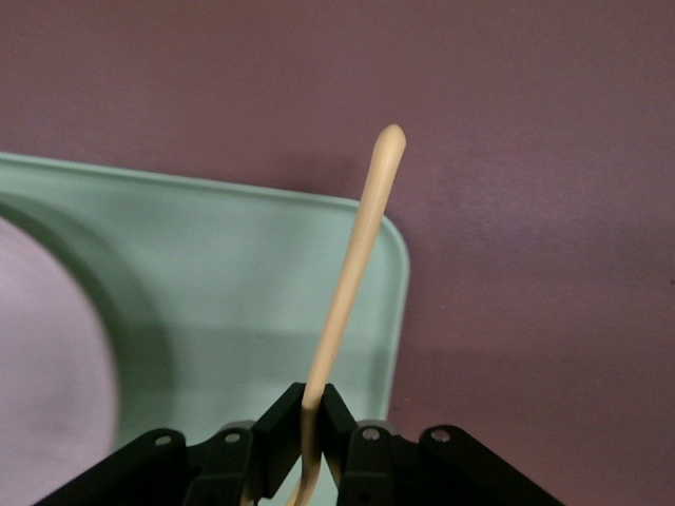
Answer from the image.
- Which is the more faraway one, the fork located at 353,276 or pixel 80,352?
- pixel 80,352
- I want to know how far pixel 642,416 is from the camera.
- 22.5 cm
- At what distance from the camera does pixel 415,303 appear?
- 21.4 cm
- Straight-line distance, pixel 80,352 to the fork located at 353,276?
- 17.2 cm
- From where the camera stands, is pixel 201,35 or pixel 223,485 closer?
- pixel 223,485
- Tell me if pixel 657,484 is beyond 40 cm from the camera. Reply YES or NO.
- NO
- please estimate depth for pixel 27,266
- 20.2 cm
